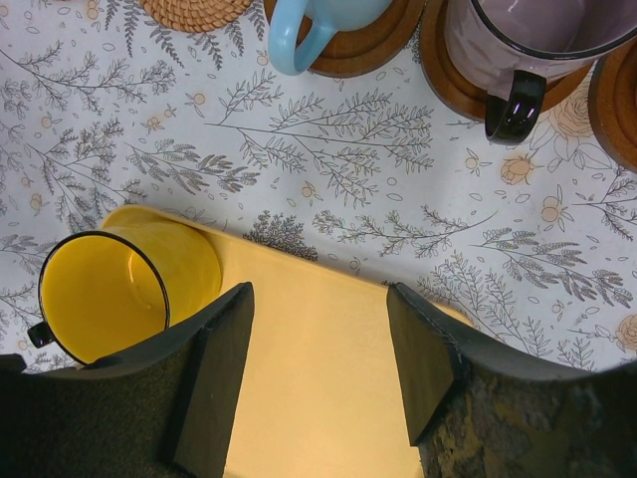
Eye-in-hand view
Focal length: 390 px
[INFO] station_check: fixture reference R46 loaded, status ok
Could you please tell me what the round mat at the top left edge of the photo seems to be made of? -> It seems to be made of a woven natural fibre, such as wicker or rattan.
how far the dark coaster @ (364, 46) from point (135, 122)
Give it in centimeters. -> 18.3
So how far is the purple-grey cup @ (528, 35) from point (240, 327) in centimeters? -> 24.6
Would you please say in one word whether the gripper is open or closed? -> Open
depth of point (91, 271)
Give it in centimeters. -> 27.0
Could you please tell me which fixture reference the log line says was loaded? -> The log line says that fixture reference R46 was loaded.
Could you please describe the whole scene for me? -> A gripper's two dark fingers reach in over a pale yellow tray, with a yellow, dark-rimmed cup lying on its side at the left. Along the top are a light blue cup and a purple-grey cup with a black handle, near round brown wooden coasters and a woven mat. Everything rests on a white surface printed with grey leafy sprigs and small tan flowers.
